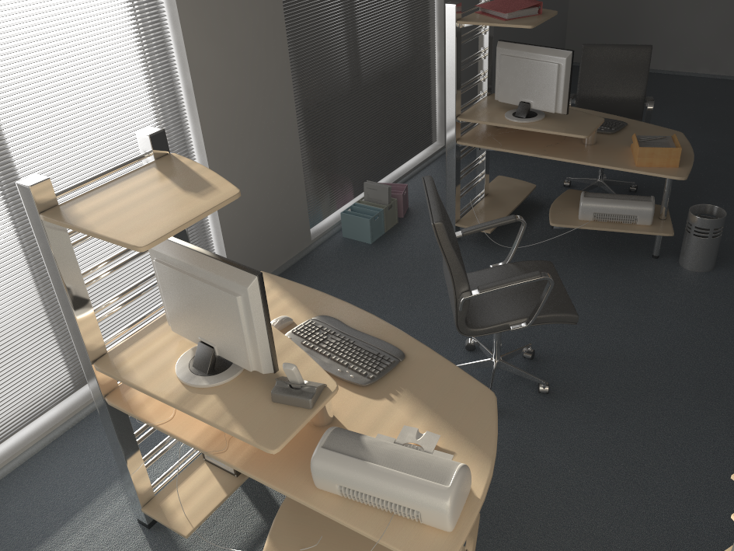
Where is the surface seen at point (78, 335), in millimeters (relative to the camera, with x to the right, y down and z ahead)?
(-993, 206, 2366)

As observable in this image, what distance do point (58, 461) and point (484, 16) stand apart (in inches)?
131

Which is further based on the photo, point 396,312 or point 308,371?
point 396,312

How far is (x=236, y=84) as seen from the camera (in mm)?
3870

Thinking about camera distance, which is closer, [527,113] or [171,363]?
[171,363]

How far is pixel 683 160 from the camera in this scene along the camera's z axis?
13.0 feet

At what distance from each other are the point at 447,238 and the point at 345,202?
8.06ft

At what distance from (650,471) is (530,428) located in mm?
539

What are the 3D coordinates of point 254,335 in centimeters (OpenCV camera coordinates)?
(-35, 19, 214)

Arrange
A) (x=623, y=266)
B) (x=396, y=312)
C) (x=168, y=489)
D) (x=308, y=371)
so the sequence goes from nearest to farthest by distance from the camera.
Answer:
(x=308, y=371)
(x=168, y=489)
(x=396, y=312)
(x=623, y=266)

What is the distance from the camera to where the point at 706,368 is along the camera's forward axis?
351 centimetres

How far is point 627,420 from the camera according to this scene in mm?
3235

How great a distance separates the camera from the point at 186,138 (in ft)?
12.3

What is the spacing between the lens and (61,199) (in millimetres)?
3208

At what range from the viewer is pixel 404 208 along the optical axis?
5.19 meters

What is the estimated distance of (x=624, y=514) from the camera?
279cm

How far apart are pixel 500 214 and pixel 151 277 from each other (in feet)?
9.41

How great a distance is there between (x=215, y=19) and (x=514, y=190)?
2519 mm

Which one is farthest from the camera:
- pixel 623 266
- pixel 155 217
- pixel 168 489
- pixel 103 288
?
pixel 623 266

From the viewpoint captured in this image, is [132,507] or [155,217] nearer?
[155,217]

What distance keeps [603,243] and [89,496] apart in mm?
3462

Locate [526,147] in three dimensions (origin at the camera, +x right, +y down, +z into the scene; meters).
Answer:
(0.99, -0.79, 4.27)

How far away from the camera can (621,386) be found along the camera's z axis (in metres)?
3.44
